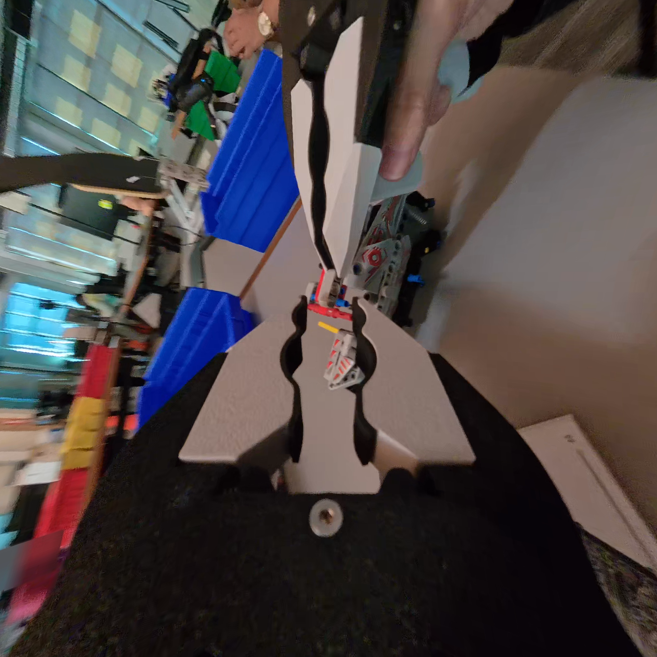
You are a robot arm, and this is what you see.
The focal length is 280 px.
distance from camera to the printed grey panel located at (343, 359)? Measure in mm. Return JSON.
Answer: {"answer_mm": 197}
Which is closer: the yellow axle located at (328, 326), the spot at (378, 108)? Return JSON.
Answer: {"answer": "spot at (378, 108)"}
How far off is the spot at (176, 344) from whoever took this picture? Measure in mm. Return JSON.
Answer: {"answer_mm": 508}
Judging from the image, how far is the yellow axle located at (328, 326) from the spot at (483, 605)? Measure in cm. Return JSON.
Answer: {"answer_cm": 19.4}
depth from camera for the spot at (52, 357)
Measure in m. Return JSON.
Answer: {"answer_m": 4.921}
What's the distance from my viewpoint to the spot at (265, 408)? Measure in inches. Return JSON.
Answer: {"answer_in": 3.0}
